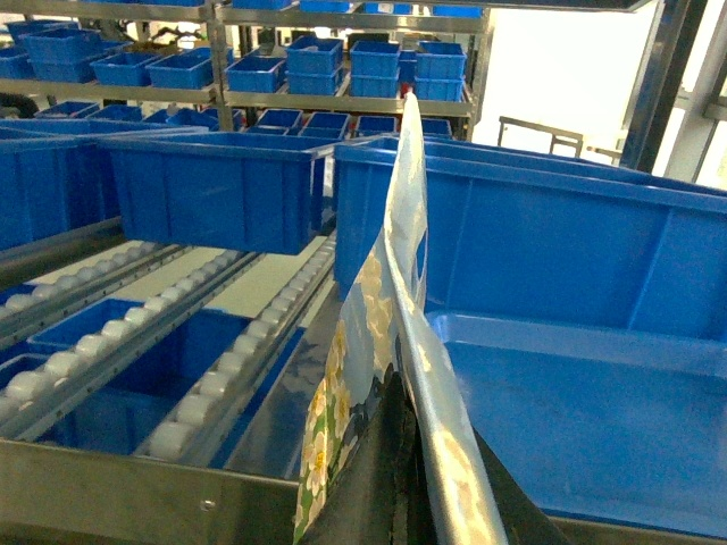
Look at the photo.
1. Is point x=322, y=488 farther from the camera than point x=138, y=206, or is it the other way around?
point x=138, y=206
2. depth from camera for point x=553, y=279
I need it in cm.
46.1 centimetres
3. Roughly how much farther back than point x=586, y=502 is point x=579, y=453, in cm?
5.1 centimetres
